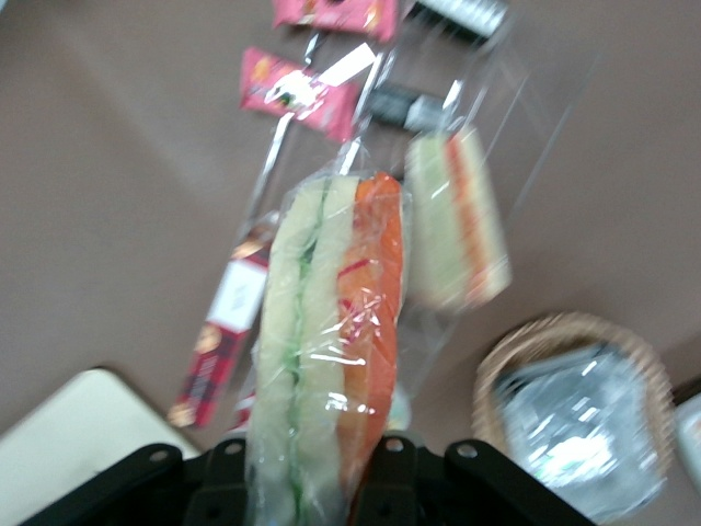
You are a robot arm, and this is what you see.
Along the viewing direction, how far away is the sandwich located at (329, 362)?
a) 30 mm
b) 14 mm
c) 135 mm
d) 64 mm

c) 135 mm

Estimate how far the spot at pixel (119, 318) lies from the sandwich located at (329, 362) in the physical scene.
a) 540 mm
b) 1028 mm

a) 540 mm

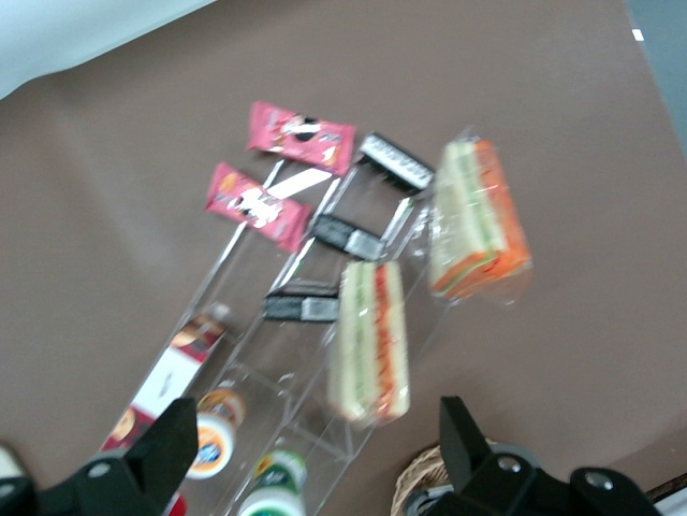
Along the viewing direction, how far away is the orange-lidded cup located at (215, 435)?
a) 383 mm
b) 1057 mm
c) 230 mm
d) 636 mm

a) 383 mm

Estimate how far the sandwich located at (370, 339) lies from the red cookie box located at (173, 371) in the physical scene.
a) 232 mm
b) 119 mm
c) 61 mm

a) 232 mm

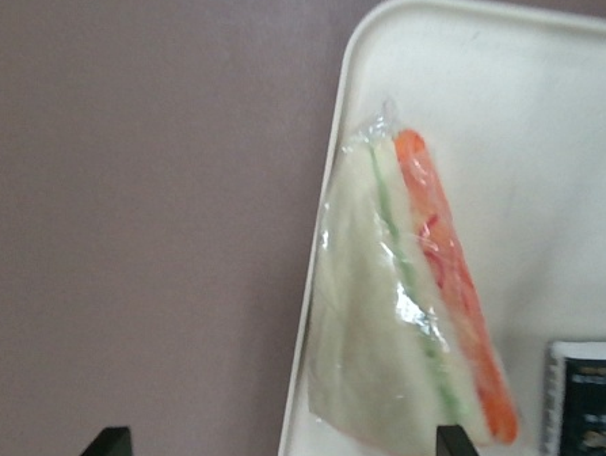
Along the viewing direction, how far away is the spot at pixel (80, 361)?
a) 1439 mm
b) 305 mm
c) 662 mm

b) 305 mm

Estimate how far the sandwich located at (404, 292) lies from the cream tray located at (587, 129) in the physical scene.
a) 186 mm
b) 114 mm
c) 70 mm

b) 114 mm

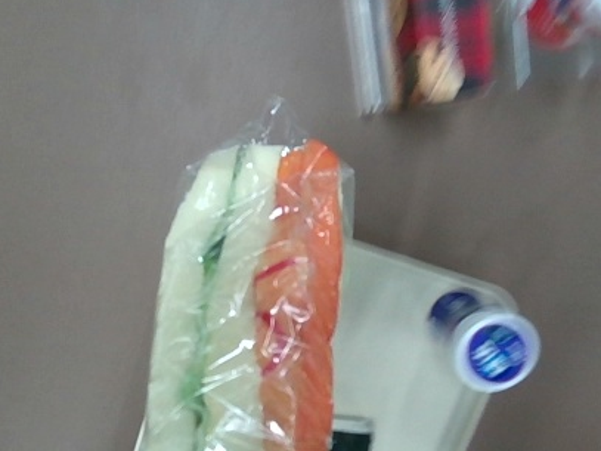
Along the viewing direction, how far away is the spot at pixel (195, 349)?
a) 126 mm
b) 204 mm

a) 126 mm

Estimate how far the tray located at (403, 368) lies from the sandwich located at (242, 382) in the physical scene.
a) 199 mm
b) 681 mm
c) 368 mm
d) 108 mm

c) 368 mm

